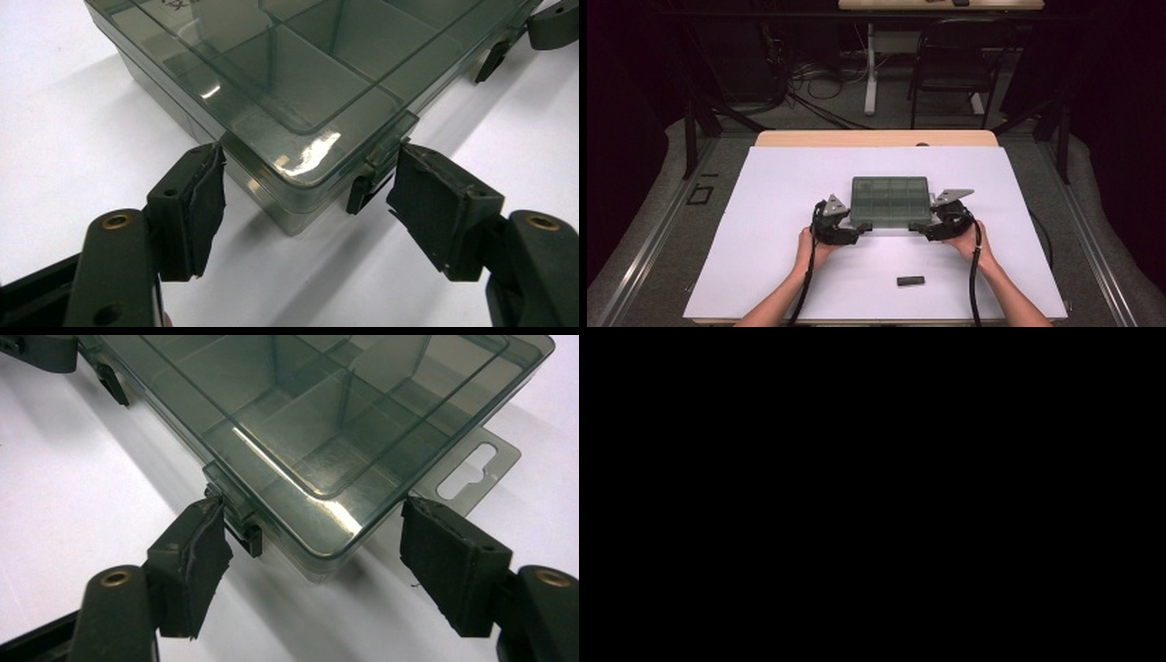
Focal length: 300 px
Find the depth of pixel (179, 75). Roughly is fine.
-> 4 in.
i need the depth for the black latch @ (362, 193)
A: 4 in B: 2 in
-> A
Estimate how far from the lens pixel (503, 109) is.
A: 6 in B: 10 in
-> A
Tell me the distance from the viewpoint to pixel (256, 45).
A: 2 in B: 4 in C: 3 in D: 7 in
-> B
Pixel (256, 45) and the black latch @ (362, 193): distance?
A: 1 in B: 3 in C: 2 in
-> B
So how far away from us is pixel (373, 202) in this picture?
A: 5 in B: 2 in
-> A
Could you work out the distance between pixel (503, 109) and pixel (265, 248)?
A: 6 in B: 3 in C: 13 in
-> A
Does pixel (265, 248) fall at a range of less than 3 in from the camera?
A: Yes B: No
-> B
